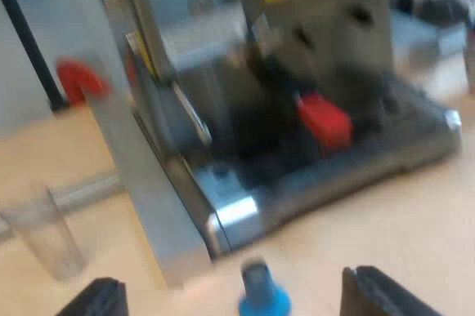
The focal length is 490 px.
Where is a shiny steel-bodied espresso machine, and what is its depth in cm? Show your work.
Pixel: (225, 140)
Opposite edges: (144, 136), (389, 25)
Apparent size = √((389 - 144)² + (136 - 25)²) = 269 px
Physical size ≈ 31.9 cm
Distance = focal length × physical size / apparent size = 490 × 31.9 / 269 = 58.1 cm
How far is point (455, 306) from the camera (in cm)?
44.9
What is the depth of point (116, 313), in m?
0.107
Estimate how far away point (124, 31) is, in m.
0.514
